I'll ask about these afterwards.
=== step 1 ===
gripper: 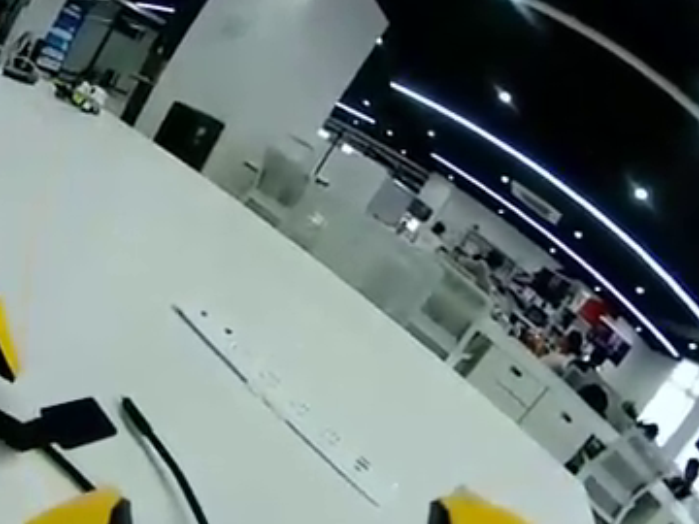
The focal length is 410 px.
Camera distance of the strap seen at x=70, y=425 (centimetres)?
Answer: 19.9cm.
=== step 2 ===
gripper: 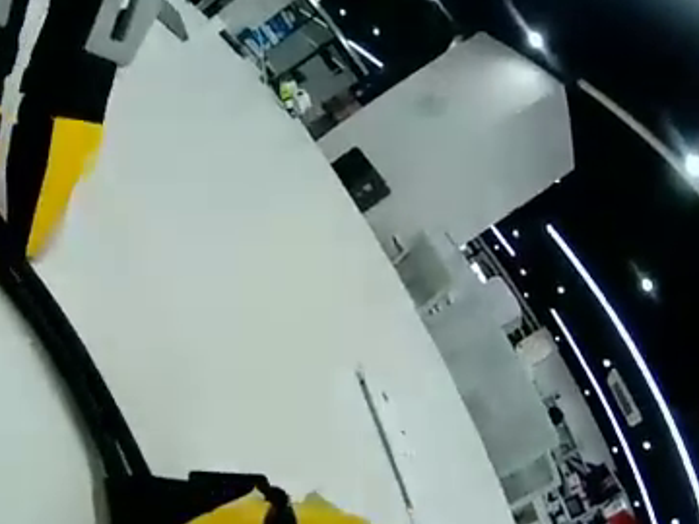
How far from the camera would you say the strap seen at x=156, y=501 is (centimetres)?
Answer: 9.6cm.
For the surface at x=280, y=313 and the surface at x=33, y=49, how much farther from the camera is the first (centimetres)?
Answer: 18.7cm.
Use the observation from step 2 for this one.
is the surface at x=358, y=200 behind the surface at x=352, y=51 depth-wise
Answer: No.
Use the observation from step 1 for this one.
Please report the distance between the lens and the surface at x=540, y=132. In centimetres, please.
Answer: 429.0cm.
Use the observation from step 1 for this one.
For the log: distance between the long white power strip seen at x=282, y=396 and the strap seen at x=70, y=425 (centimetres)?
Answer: 22.6cm.
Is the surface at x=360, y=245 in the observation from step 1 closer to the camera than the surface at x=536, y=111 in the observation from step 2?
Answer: Yes.
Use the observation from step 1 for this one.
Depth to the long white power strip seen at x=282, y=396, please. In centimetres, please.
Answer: 39.5cm.
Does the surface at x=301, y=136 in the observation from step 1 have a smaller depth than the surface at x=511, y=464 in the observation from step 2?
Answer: No.
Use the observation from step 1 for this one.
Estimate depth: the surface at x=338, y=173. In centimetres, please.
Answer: 253.8cm.
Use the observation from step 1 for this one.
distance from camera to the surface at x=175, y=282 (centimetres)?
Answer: 47.3cm.
